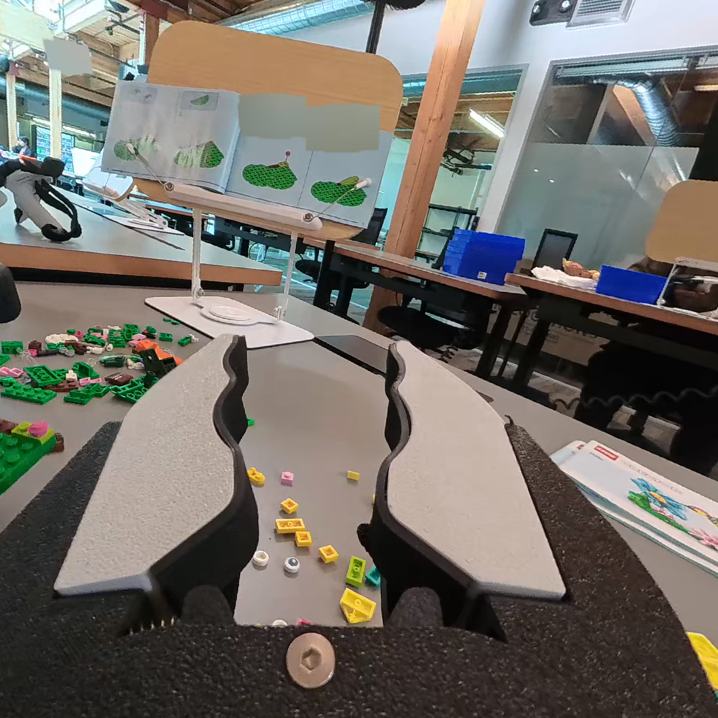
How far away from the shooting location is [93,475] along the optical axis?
0.071 metres

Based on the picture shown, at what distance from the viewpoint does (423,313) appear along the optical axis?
2.653 metres

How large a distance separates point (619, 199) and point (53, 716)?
13.826ft

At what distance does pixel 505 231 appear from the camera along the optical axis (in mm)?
3982

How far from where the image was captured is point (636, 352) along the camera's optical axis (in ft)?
5.538

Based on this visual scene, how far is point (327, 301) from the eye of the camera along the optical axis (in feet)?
7.911

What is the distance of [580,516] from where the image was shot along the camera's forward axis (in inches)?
2.97

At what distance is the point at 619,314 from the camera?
161.9 cm

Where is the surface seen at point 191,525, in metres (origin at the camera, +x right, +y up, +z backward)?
(-0.028, -0.028, -0.065)

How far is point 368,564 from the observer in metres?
0.226

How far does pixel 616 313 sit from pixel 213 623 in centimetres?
183.0

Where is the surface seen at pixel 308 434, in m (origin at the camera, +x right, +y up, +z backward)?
(-0.045, -0.065, -0.344)

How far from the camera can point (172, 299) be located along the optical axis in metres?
0.630

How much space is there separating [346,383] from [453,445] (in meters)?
0.394

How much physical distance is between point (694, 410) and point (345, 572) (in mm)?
1937

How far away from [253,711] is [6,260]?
2.292 feet

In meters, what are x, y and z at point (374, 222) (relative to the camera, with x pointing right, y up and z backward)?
(0.091, 1.100, -3.495)
